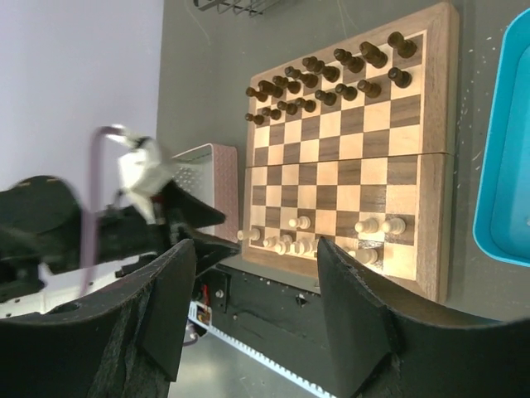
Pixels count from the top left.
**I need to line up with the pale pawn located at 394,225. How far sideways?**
right by 12.8 centimeters

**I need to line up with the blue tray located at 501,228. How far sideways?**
right by 20.9 centimeters

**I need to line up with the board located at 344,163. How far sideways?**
right by 9.6 centimeters

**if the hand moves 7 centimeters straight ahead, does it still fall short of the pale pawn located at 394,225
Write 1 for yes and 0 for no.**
1

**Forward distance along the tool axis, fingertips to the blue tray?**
8.0 centimeters

